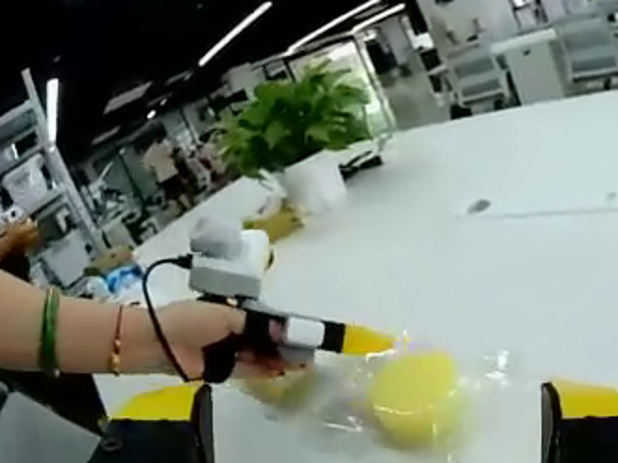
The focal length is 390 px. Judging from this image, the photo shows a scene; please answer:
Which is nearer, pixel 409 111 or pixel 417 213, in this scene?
pixel 417 213

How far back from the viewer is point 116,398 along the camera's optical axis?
57.5 centimetres

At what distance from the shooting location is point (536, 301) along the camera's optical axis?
338 mm

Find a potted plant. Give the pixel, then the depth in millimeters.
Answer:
(299,131), 848 millimeters

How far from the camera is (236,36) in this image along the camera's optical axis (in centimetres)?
525.4

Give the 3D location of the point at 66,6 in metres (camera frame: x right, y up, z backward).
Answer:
(-2.226, 1.876, -2.545)

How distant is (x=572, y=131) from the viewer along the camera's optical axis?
65.1 cm

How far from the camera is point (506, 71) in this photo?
2.84m

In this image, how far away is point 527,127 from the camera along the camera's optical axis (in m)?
0.79

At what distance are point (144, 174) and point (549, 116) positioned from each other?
594.4 cm

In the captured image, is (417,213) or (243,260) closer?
(243,260)

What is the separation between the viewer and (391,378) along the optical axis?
305 mm

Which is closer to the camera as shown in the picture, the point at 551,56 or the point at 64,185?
the point at 64,185

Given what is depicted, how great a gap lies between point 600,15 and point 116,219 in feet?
19.80

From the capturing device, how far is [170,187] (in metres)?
5.71

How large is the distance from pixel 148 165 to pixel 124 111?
992 millimetres

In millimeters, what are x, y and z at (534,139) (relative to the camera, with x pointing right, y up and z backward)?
(466, 194, -708)

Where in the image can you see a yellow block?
(415, 396)

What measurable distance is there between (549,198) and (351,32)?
5.77 metres
